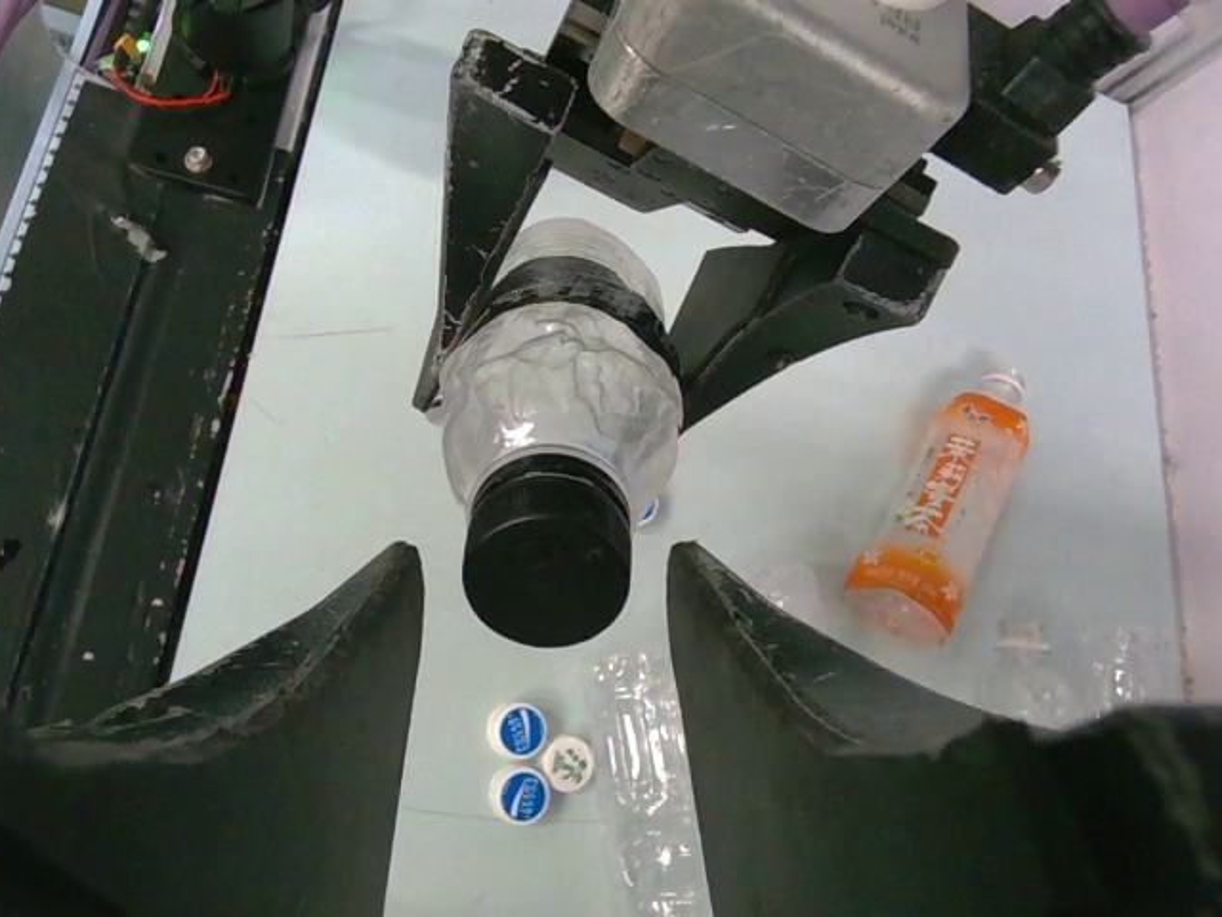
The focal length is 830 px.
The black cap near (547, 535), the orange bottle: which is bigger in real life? the orange bottle
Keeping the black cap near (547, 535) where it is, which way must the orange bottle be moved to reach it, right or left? left
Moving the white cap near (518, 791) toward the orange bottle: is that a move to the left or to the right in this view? right
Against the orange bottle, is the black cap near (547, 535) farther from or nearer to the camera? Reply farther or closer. closer
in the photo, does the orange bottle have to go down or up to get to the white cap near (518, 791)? down
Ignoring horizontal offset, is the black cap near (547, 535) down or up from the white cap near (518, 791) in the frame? up
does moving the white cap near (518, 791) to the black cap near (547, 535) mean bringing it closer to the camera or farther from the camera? closer
